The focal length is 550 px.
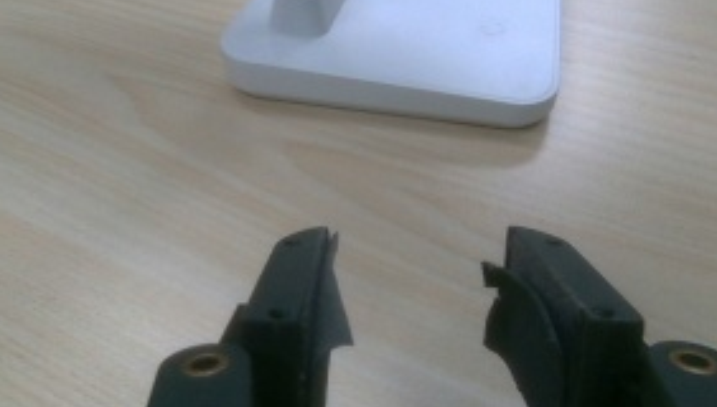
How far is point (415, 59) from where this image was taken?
19.6cm

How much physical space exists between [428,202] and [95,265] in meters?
0.100

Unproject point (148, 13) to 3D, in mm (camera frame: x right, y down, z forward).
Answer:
(-96, -87, 259)

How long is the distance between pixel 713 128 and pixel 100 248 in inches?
8.08

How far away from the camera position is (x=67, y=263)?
0.161 metres

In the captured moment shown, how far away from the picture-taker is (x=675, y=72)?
0.701 feet

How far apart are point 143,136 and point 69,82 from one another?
5.2 cm

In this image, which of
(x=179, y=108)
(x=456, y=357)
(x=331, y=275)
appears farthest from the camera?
(x=179, y=108)

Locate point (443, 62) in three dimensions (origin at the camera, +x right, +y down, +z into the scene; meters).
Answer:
(0.030, -0.049, 0.195)

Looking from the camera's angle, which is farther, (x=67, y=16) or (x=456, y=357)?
(x=67, y=16)

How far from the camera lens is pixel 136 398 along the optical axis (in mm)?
132

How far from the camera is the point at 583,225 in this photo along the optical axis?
16.3 centimetres

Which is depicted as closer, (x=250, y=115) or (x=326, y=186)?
(x=326, y=186)

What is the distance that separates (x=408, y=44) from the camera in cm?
20.3

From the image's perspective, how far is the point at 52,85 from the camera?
0.223m

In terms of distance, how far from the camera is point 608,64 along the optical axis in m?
0.218

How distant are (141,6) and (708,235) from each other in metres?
0.251

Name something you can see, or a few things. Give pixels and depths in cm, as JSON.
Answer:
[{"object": "white desk lamp", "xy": [402, 19], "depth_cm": 21.5}]
